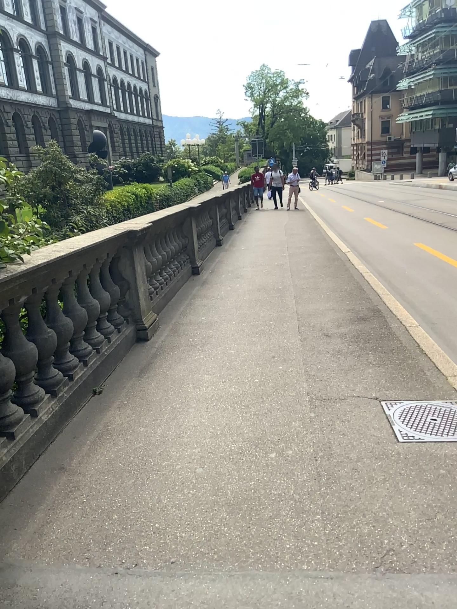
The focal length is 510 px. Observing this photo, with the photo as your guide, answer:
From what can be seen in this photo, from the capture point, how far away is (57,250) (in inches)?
129

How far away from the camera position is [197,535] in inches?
88.7

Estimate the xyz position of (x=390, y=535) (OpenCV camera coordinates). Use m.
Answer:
(0.70, 1.03, 2.19)

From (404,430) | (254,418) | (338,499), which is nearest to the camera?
(338,499)

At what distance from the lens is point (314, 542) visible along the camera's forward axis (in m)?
2.18

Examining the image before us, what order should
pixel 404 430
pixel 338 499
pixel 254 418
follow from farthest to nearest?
pixel 254 418
pixel 404 430
pixel 338 499

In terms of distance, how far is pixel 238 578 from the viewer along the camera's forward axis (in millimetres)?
2000

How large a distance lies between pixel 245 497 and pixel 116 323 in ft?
7.47

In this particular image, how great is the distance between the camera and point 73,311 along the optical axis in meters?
3.45

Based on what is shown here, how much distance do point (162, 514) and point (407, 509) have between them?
3.78 ft

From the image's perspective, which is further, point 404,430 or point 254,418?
point 254,418

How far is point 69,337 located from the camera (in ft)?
11.1

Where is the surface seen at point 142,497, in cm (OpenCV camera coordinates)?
(-43, 100, 254)

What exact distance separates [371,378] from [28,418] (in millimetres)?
2463

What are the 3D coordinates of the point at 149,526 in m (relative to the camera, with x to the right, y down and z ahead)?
(-0.36, 1.05, 2.32)

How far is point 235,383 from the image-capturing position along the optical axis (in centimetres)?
395

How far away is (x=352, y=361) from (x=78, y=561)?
9.12 feet

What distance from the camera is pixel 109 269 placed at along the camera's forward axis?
4121 millimetres

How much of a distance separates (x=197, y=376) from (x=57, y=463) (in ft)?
4.92

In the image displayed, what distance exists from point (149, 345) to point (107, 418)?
1450mm

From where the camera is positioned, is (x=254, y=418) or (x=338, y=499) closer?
(x=338, y=499)

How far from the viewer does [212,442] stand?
306 centimetres
